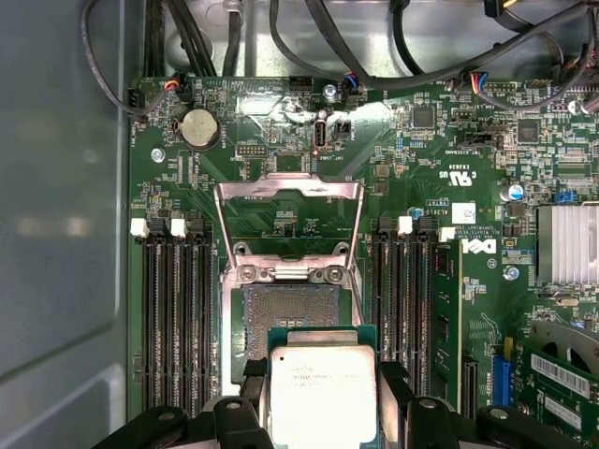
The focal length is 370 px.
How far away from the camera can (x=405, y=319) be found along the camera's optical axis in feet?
0.654

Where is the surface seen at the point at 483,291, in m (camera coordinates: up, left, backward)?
(-0.034, -0.101, -0.202)

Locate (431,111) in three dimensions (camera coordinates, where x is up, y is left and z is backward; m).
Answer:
(0.065, -0.073, -0.203)

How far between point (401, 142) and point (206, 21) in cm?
13.9

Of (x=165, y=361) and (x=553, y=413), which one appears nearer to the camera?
(x=553, y=413)

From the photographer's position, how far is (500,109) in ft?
0.665

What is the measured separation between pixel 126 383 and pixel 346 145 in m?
0.179

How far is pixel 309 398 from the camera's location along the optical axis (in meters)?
0.145

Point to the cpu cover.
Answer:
[288, 182]

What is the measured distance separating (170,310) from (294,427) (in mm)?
95

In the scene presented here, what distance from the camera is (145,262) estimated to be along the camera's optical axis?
20.0 cm

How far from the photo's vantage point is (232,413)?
10.0 centimetres

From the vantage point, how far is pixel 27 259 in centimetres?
13.2

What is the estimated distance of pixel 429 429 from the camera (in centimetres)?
9.2

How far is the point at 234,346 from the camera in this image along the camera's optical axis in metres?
0.201

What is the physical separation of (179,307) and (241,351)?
4.1 cm

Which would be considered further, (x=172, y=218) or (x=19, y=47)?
(x=172, y=218)

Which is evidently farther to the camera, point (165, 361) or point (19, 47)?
point (165, 361)
